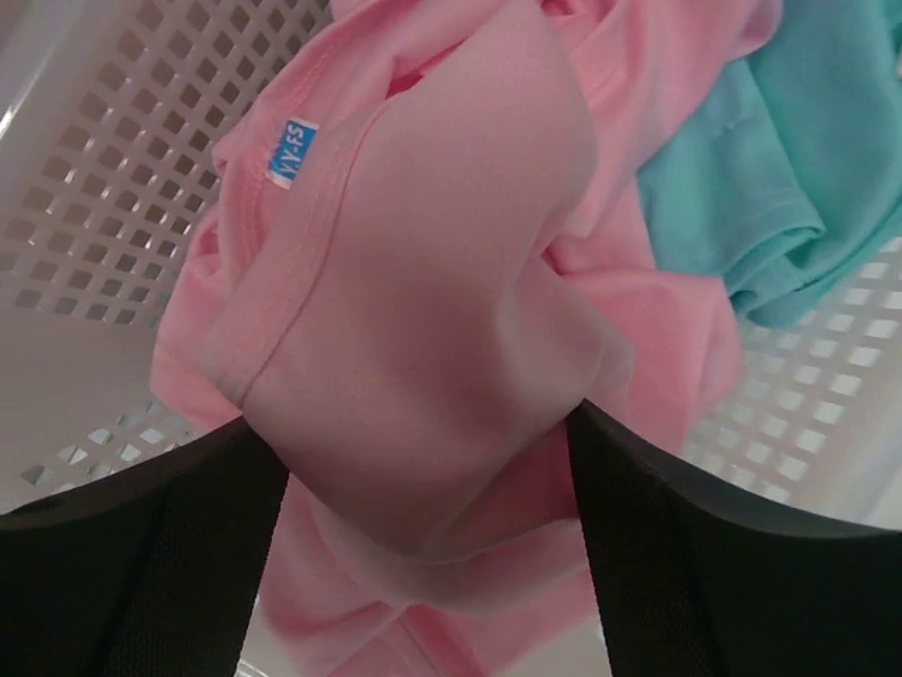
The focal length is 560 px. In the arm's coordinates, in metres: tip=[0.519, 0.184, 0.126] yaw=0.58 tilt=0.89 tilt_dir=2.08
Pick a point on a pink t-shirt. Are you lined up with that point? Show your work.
Pink t-shirt: at (423, 281)
Where the gripper would land if lowered vertically: (428, 405)
Offset right in the picture ≈ -0.003 m
Offset up in the picture ≈ 0.028 m
Picture right, in the arm's axes = (cos(yaw), sin(yaw)) = (cos(0.58), sin(0.58)) = (0.836, 0.548)
Picture up, in the arm's axes = (-sin(yaw), cos(yaw)) = (-0.548, 0.836)
Move = offset right × picture right + offset up × picture up = -0.003 × (0.836, 0.548) + 0.028 × (-0.548, 0.836) = (-0.018, 0.022) m
Target = tip + move = (0.519, 0.184) + (-0.018, 0.022) = (0.501, 0.206) m
Distance to move = √((-0.018)² + 0.022²) = 0.028 m
Lined up (within 0.02 m)? 0.028 ≥ 0.02, so no
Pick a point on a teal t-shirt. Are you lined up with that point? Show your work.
Teal t-shirt: at (789, 184)
Where the gripper would land if lowered vertically: (428, 405)
Offset right in the picture ≈ 0.126 m
Offset up in the picture ≈ 0.073 m
Picture right, in the arm's axes = (cos(yaw), sin(yaw)) = (cos(0.58), sin(0.58)) = (0.836, 0.548)
Picture up, in the arm's axes = (-sin(yaw), cos(yaw)) = (-0.548, 0.836)
Move = offset right × picture right + offset up × picture up = 0.126 × (0.836, 0.548) + 0.073 × (-0.548, 0.836) = (0.065, 0.130) m
Target = tip + move = (0.519, 0.184) + (0.065, 0.130) = (0.584, 0.314) m
Distance to move = √(0.065² + 0.130²) = 0.145 m
Lined up (within 0.02 m)? 0.145 ≥ 0.02, so no
